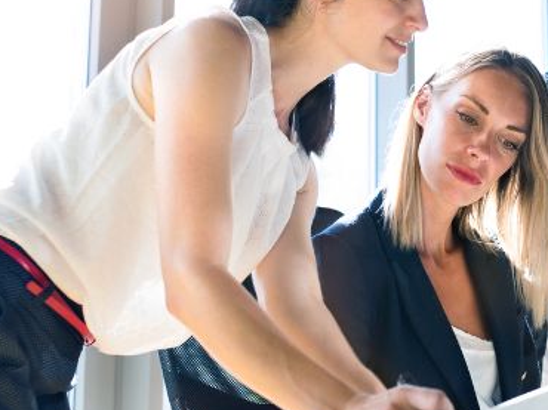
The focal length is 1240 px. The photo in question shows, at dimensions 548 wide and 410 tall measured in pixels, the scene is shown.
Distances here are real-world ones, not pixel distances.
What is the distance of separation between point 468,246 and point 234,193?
0.71m

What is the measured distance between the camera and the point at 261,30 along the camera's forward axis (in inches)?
53.6

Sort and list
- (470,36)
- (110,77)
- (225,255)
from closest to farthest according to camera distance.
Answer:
(225,255), (110,77), (470,36)

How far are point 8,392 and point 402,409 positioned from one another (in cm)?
46

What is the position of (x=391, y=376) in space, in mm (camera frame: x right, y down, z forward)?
(153, 223, 1623)

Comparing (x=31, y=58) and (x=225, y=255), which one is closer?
(x=225, y=255)

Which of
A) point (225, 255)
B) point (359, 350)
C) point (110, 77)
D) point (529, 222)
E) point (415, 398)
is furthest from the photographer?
point (529, 222)

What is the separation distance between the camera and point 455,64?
2001 millimetres

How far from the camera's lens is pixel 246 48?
46.5 inches

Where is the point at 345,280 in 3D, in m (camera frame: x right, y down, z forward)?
(0.10, 0.10, 1.68)

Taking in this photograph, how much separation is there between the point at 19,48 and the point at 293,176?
5.16 ft

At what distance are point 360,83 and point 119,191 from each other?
7.79ft

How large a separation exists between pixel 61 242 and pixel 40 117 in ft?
5.34

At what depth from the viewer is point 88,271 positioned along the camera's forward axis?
129 cm

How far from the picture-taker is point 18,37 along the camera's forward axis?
111 inches

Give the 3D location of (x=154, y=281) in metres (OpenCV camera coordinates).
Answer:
(-0.12, 0.08, 1.33)

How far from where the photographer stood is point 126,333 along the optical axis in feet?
4.45

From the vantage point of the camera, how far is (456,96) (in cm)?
195

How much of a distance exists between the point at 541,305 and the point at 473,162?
25 centimetres

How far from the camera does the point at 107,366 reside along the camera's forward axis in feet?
9.36

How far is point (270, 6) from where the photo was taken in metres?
1.43

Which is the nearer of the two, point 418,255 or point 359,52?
point 359,52

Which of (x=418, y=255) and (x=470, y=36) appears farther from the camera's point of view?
(x=470, y=36)
